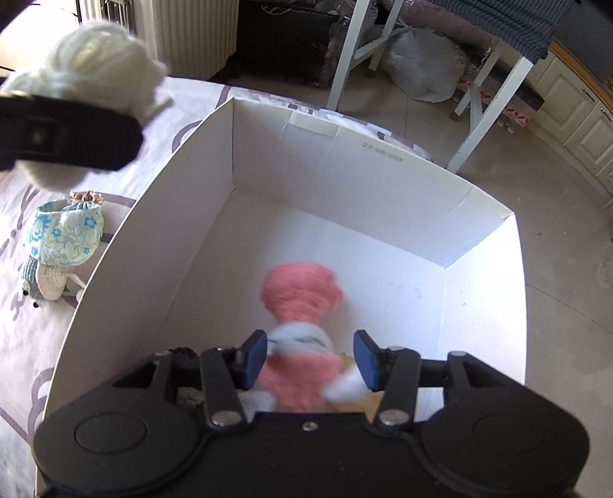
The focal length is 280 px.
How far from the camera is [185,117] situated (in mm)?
329

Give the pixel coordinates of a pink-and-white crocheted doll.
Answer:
[301, 337]

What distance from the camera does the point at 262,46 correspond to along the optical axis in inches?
23.64

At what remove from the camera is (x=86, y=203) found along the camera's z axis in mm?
221

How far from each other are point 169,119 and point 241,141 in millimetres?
194

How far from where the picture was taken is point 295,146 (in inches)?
8.56

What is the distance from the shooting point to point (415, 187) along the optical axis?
22.0 centimetres

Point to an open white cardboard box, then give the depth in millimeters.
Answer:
(345, 161), 219 millimeters

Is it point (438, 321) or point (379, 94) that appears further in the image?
point (379, 94)

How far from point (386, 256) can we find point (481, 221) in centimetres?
10.3

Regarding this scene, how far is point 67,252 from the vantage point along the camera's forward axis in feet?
0.60

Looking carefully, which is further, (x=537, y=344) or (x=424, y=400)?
(x=537, y=344)

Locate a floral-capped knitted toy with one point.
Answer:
(58, 245)

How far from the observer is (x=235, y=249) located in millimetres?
259

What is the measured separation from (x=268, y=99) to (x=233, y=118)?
0.20 metres

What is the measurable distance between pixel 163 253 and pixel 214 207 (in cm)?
8.7

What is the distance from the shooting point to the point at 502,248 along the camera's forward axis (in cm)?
20.6

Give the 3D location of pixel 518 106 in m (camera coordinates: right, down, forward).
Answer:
(0.794, -0.614, 0.753)

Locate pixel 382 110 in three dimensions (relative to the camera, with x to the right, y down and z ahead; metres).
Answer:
(0.201, -0.445, 0.713)

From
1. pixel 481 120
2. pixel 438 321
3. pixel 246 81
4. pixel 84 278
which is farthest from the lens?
pixel 246 81
